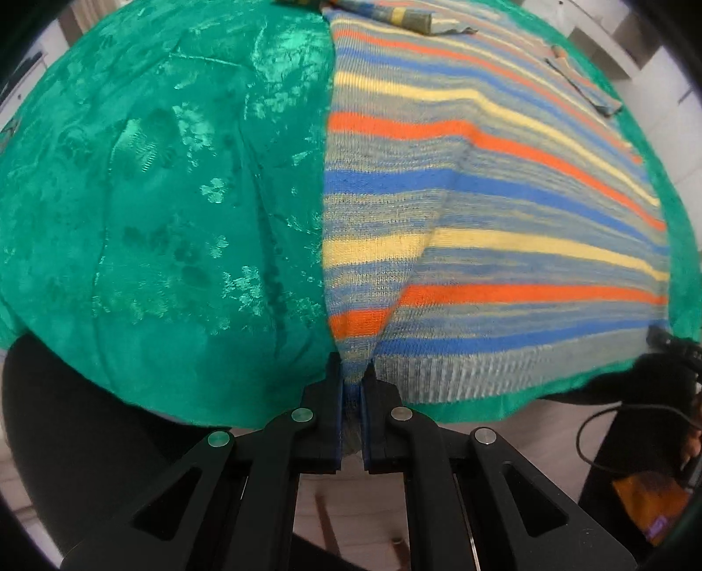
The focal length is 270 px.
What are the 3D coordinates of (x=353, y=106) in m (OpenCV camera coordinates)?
(0.003, -0.096, 0.117)

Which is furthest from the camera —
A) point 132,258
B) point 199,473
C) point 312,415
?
point 132,258

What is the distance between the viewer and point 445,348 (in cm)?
12.2

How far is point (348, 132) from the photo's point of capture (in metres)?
0.115

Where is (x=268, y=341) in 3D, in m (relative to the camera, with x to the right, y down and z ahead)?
(-0.034, 0.022, 0.112)

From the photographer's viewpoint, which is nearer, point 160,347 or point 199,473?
point 199,473

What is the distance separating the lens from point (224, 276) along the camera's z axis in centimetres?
10.8

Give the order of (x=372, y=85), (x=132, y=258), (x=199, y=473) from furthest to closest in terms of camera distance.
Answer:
(x=372, y=85) > (x=132, y=258) > (x=199, y=473)

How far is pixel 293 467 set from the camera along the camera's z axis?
6.3cm

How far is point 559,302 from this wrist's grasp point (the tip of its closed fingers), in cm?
13.5

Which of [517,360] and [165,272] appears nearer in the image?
[165,272]

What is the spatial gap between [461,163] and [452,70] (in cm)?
8.5

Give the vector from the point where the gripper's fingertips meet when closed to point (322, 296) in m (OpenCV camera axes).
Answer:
(-0.011, -0.033, -0.016)

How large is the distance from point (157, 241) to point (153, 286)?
0.021m

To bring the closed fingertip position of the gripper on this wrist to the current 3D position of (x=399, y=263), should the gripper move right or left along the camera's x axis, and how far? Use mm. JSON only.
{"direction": "right", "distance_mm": 22}

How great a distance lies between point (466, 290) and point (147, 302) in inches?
6.03

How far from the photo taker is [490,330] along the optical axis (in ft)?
0.411

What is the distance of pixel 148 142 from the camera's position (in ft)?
0.320

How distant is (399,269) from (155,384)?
127mm

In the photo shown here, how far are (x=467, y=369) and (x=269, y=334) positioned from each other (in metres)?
0.098

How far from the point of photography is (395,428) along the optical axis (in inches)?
2.80

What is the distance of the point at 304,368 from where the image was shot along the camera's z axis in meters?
0.115

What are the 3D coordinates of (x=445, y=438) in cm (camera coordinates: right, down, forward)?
(2.9, 4.4, 6.9)

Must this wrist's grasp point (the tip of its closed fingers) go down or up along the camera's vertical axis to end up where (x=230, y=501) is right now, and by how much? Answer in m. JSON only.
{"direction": "down", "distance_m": 0.023}

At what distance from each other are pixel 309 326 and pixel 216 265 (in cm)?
4.9

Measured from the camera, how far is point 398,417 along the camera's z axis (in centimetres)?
7.4

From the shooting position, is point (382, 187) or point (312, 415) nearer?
point (312, 415)
